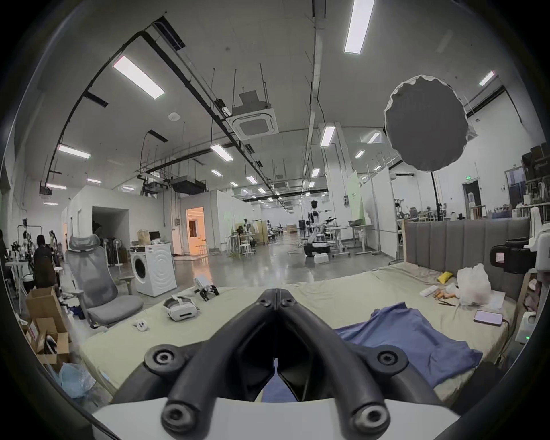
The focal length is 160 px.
- the surface at (285, 212) distance to camera: 7.93 m.
- est. distance the surface at (341, 114) to the surface at (202, 119): 5.44 m.
- farther object (the surface at (352, 291) | the surface at (341, 114)): The surface at (341, 114).
- farther from lens, the surface at (292, 250) or the surface at (322, 181): The surface at (322, 181).
